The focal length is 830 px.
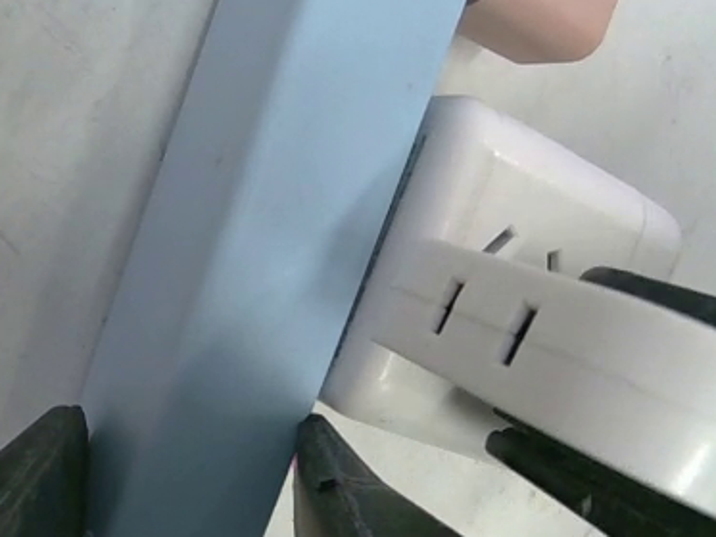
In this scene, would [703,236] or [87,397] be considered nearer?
[87,397]

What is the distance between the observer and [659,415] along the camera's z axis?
0.09 metres

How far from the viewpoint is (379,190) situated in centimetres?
13.5

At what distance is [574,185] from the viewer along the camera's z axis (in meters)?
0.14

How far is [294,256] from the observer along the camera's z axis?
13.0cm

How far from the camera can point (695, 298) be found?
0.403ft

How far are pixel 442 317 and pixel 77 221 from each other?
0.243 ft

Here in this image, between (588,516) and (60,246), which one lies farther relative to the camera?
(60,246)

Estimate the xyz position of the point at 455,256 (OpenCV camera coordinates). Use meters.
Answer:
(0.013, -0.002, 0.121)

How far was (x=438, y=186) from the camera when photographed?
13.6 centimetres

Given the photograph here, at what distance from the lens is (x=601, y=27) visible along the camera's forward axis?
0.585 ft

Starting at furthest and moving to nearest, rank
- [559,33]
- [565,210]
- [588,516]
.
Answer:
[559,33]
[565,210]
[588,516]

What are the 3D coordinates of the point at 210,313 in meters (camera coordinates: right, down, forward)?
(-0.023, 0.007, 0.125)

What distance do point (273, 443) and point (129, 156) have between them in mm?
63

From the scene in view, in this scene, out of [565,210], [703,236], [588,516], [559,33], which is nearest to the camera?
[588,516]

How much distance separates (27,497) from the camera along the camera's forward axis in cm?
9.3

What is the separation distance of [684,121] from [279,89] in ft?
0.62

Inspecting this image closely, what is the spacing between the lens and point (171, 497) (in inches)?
5.03

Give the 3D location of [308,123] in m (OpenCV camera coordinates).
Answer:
(-0.008, -0.022, 0.128)

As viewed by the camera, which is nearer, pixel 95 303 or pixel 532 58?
pixel 95 303

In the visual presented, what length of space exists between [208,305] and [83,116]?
0.165ft

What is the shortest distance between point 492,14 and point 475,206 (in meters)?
0.05

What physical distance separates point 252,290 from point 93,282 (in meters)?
0.05
